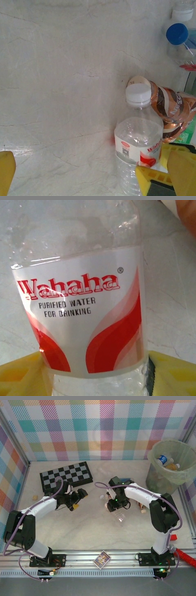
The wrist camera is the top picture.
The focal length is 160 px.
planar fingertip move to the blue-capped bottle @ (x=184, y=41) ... right by 15 cm and up by 4 cm
